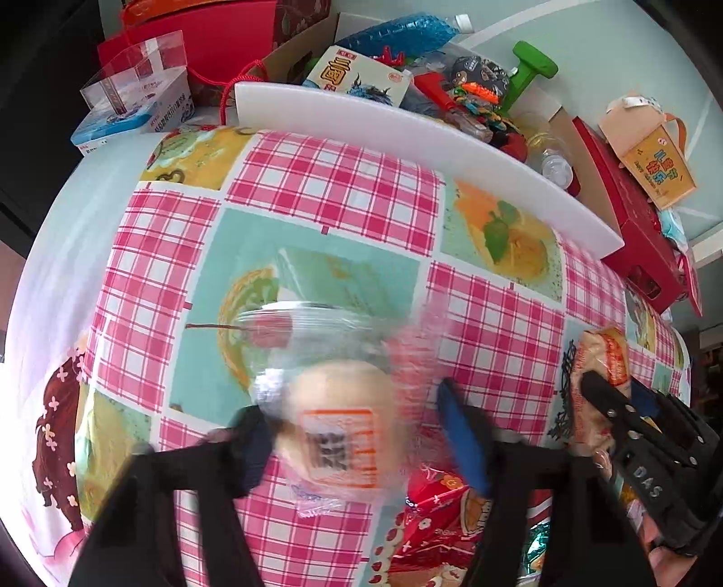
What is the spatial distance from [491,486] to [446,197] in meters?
0.17

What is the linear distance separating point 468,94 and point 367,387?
385 millimetres

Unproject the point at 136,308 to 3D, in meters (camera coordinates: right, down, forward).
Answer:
(-0.125, -0.001, 0.118)

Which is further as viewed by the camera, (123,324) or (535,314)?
(535,314)

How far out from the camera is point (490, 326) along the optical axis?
0.16 meters

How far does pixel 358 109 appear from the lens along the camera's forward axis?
0.16m

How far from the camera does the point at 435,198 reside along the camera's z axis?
166 mm

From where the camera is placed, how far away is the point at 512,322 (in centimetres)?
16.4

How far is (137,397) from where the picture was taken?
0.11m

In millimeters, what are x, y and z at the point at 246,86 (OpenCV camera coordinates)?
(-89, -174, 149)

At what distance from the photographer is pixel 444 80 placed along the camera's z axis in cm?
25.4

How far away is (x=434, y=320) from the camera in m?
0.15

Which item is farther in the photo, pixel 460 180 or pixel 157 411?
pixel 460 180

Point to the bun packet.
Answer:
(335,429)

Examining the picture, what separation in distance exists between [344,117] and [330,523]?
26.5cm

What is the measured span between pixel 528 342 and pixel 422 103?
0.953ft

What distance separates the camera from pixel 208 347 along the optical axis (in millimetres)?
126

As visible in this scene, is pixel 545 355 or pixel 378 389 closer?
pixel 378 389
